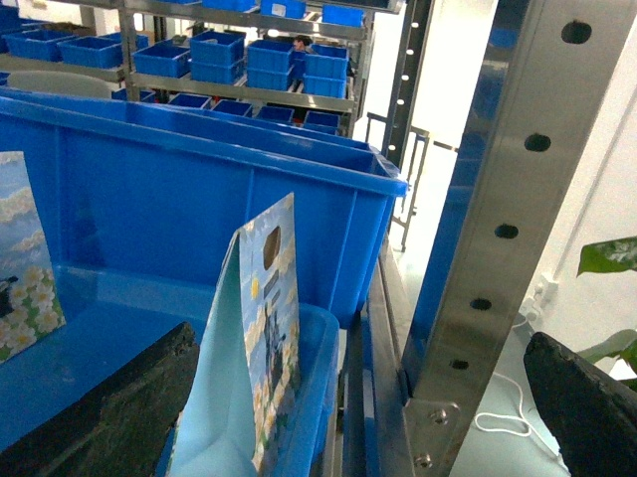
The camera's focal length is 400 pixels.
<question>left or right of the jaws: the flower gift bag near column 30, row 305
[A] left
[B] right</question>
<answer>[A] left</answer>
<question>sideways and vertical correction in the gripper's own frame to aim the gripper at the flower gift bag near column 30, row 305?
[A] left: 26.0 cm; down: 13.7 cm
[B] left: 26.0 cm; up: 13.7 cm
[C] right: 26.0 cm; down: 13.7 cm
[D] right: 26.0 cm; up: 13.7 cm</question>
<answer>[A] left: 26.0 cm; down: 13.7 cm</answer>
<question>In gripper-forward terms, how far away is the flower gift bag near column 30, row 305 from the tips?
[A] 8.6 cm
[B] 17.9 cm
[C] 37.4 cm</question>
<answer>[B] 17.9 cm</answer>
